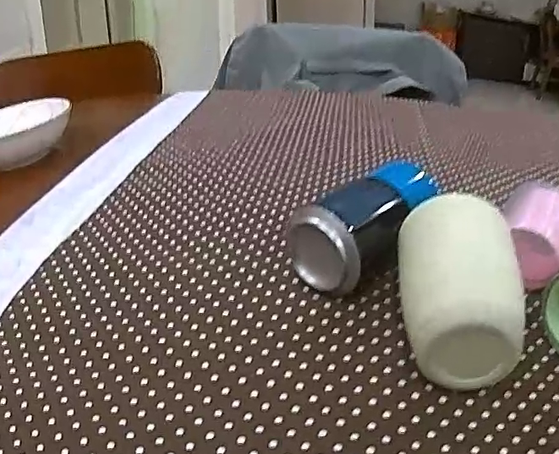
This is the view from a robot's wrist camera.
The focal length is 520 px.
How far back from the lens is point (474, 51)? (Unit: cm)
Roughly 428.2 cm.
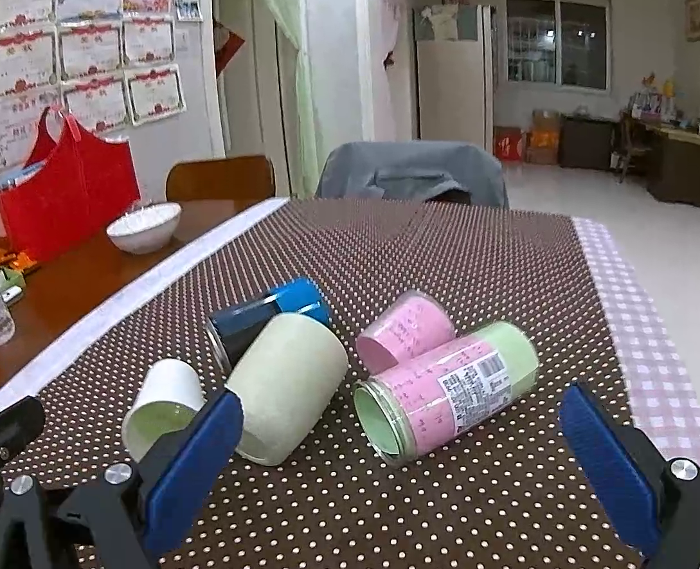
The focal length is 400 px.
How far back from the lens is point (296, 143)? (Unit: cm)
Roughly 244.3 cm.
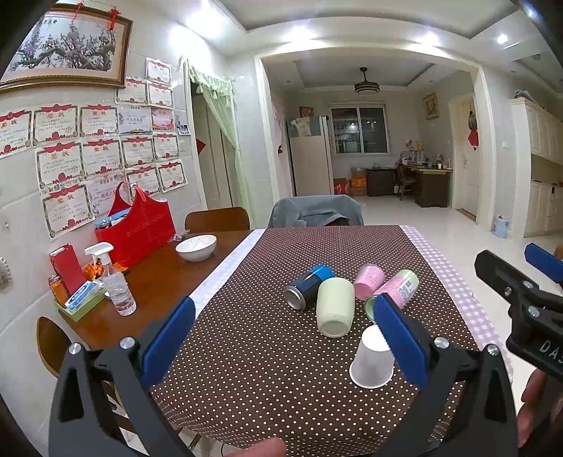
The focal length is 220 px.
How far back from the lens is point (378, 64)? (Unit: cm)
Roughly 258.0 cm.
